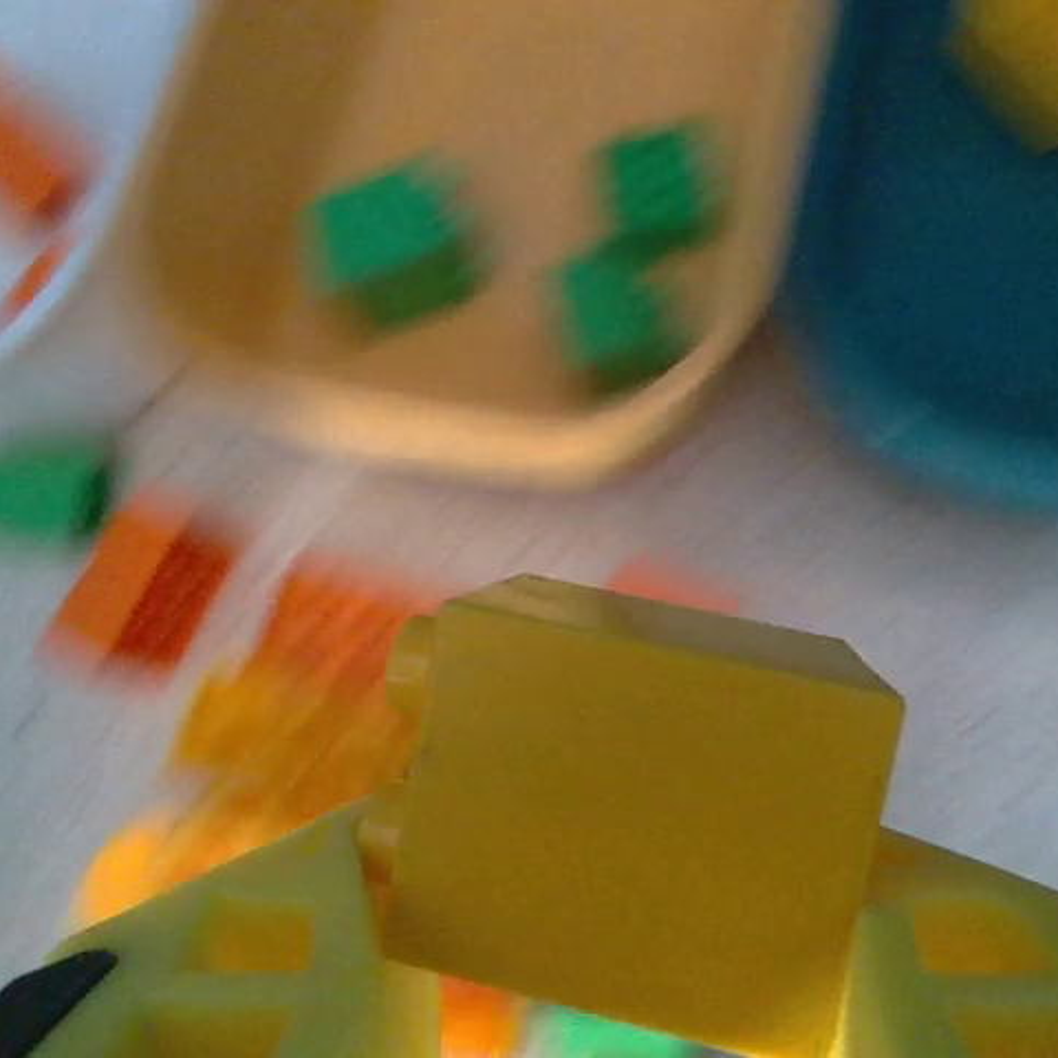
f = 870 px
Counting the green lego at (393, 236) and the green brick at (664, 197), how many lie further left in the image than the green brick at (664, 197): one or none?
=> one
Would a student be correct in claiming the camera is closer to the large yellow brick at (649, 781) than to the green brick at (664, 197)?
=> yes
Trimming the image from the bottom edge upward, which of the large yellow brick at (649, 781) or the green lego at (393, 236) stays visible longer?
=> the green lego
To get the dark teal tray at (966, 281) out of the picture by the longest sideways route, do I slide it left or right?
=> left
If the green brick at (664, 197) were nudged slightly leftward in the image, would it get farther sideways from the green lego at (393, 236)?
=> no
